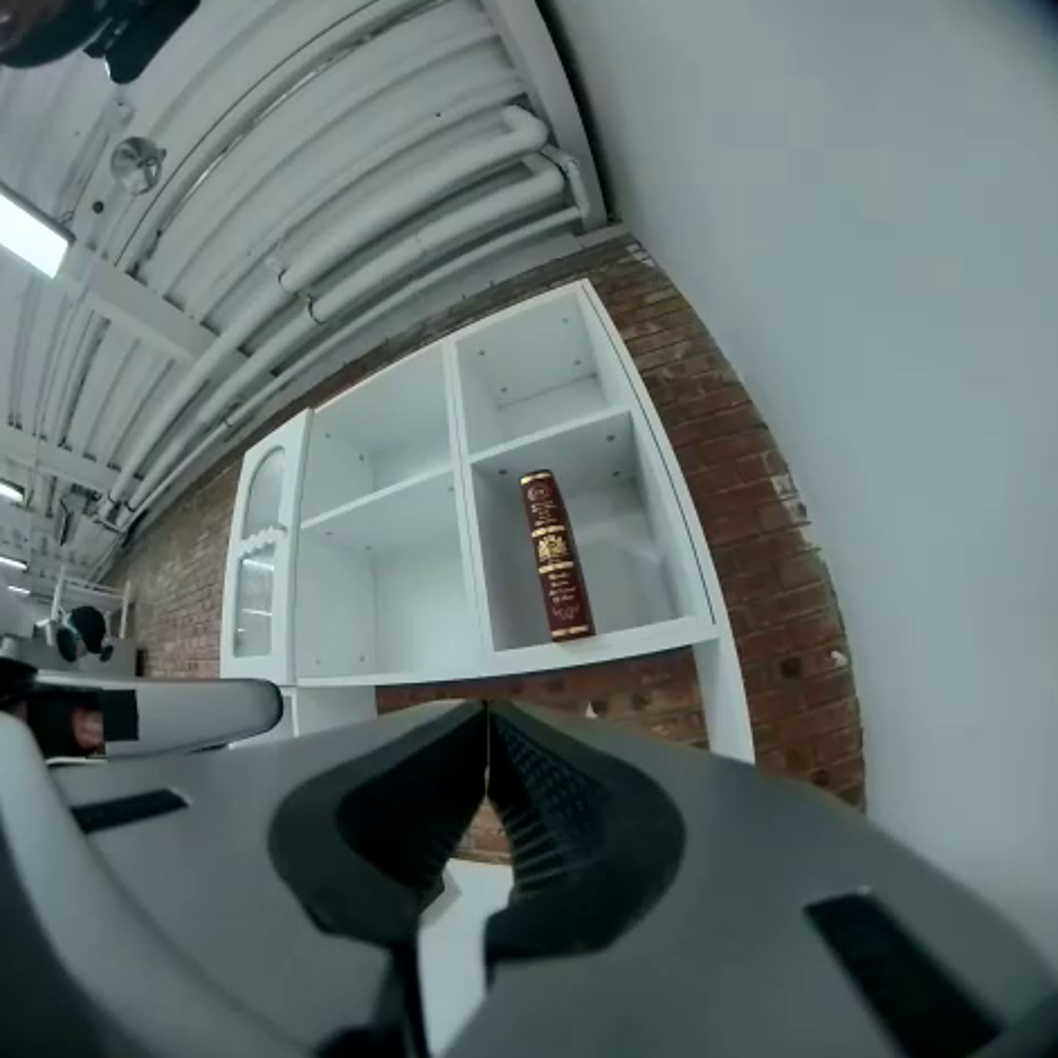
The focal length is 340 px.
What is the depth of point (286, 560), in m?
0.633
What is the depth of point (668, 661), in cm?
60.1
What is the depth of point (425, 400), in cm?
78.7
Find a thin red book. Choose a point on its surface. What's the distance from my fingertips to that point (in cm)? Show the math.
Where the fingertips would meet: pixel (477, 697), depth ≈ 10.7 cm
Thin red book: pixel (555, 555), depth ≈ 41.0 cm
Ahead = object depth − fingertip depth = 41.0 − 10.7 = 30.3 cm
Right of the fingertips ≈ 7.7 cm
Down from the fingertips ≈ -3.1 cm
Total distance = √(ahead² + right² + down²) = √(30.3² + 7.7² + (-3.1)²) = 31.4 cm
